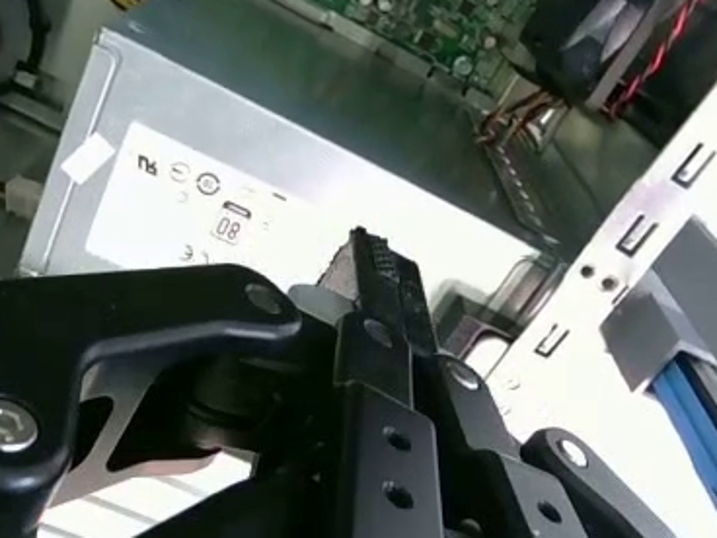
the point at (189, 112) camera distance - 8.0 in
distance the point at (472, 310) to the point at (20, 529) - 6.7 in
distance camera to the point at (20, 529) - 2.8 in
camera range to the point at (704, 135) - 7.6 in
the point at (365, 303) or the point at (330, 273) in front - the point at (365, 303)
